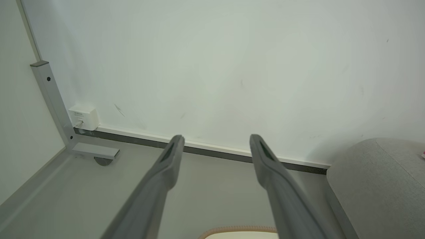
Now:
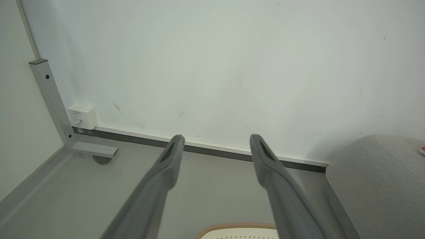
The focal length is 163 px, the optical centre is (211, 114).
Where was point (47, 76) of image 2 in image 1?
[48, 78]
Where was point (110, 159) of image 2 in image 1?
[111, 160]
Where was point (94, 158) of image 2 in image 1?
[96, 159]
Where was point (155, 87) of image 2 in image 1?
[156, 89]
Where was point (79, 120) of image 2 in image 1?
[81, 122]
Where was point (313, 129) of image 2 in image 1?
[315, 131]
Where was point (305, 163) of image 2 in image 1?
[305, 165]
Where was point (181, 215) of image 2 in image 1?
[182, 217]
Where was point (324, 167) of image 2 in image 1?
[325, 169]
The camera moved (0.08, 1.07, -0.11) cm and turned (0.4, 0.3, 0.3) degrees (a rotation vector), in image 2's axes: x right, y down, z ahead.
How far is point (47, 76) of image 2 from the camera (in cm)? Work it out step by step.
Same point in image 1: (48, 78)
Lens distortion: too large to triangulate
Estimated depth: about 43.7 cm
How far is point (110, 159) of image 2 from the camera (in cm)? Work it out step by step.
Same point in image 1: (111, 160)
Lens distortion: small
Without the rotation = (111, 160) rotated by (-0.4, -0.3, -0.3) degrees = (110, 162)
Disparity in y = 162 - 159 = 3 px, too small to triangulate
Estimated depth: about 60.1 cm
